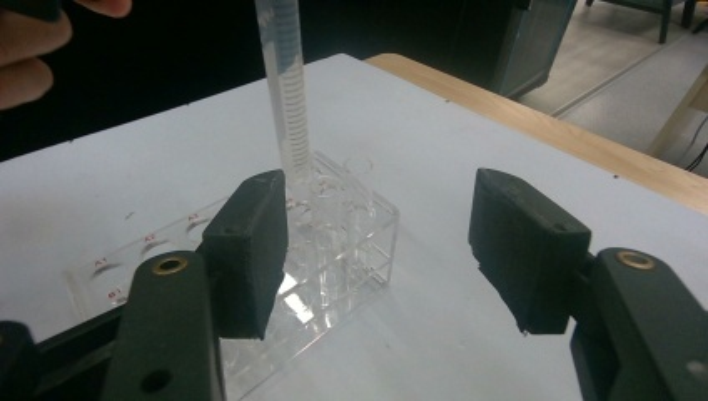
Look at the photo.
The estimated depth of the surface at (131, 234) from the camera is 28.3 cm.
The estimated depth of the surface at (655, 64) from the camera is 228.8 cm.
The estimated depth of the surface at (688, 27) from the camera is 282.3 cm.
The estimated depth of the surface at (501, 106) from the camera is 48.7 cm.
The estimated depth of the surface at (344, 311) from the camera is 23.7 cm.
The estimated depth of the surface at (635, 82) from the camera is 209.5 cm.
